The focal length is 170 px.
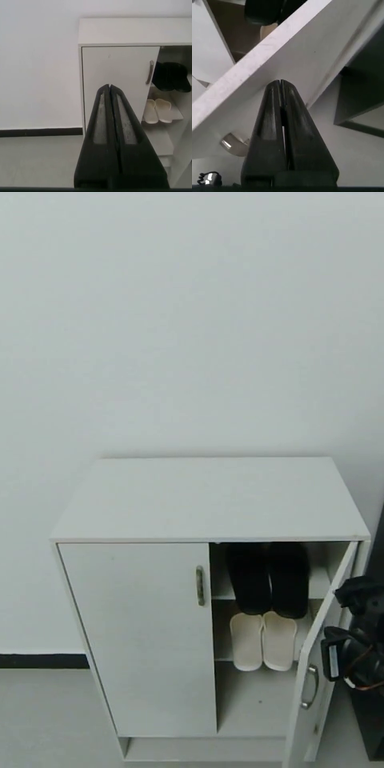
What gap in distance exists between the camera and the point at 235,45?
1.841ft

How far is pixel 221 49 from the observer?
495 mm

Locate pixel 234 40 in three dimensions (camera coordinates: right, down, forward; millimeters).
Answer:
(-180, -187, 563)

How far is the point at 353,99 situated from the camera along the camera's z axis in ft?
2.624

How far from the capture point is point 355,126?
0.962m

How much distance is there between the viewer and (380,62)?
0.631 metres

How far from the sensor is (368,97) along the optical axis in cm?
66.0

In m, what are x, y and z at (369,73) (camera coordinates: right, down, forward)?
(0.307, -0.084, 0.696)

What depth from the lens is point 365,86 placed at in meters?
0.707

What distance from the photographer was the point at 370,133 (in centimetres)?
98.4

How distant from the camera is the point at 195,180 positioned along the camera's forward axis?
35.54 inches

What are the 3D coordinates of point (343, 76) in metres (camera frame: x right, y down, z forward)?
(0.312, -0.109, 1.039)
